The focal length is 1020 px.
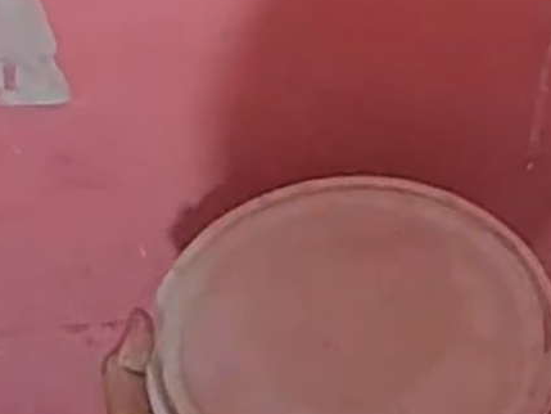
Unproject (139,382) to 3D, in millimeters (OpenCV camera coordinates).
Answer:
(-57, 74, 436)

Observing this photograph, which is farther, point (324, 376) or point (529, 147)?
point (529, 147)

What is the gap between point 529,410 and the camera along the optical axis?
407 mm

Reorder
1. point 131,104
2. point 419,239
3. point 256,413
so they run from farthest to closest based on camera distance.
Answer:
1. point 131,104
2. point 419,239
3. point 256,413

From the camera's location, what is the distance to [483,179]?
598 mm

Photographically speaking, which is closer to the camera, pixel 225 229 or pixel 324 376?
pixel 324 376

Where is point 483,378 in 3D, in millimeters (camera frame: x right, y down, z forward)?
(88, 73, 424)

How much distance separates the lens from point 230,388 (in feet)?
1.44

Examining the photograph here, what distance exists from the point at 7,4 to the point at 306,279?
0.18m

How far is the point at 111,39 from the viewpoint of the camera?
507 mm

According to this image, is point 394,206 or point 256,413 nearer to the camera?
point 256,413

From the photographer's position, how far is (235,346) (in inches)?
17.91

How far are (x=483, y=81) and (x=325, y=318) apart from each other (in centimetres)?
16.4

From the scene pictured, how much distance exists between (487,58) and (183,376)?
22.6 centimetres

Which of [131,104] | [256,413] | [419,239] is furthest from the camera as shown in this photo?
[131,104]

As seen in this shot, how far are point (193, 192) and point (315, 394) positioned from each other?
20.6 centimetres

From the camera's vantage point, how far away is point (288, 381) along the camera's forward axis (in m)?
0.44

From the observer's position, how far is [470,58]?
0.53 metres

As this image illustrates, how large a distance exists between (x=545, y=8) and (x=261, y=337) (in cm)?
20.8

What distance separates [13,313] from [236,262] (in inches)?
11.51

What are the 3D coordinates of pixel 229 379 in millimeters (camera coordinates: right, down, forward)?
(-20, 75, 443)

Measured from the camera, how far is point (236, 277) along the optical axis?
0.48m

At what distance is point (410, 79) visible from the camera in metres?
0.54
